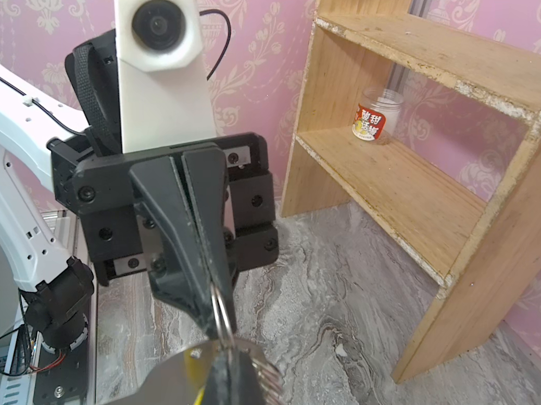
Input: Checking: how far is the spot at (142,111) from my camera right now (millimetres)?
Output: It's 164 millimetres away.
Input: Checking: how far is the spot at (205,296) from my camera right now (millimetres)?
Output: It's 111 millimetres away.
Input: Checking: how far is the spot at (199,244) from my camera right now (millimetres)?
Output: It's 125 millimetres away.
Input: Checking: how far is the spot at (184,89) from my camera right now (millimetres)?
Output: It's 165 millimetres away.
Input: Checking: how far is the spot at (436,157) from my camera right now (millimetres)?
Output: It's 841 millimetres away.
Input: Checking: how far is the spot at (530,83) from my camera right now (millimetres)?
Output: It's 409 millimetres away.
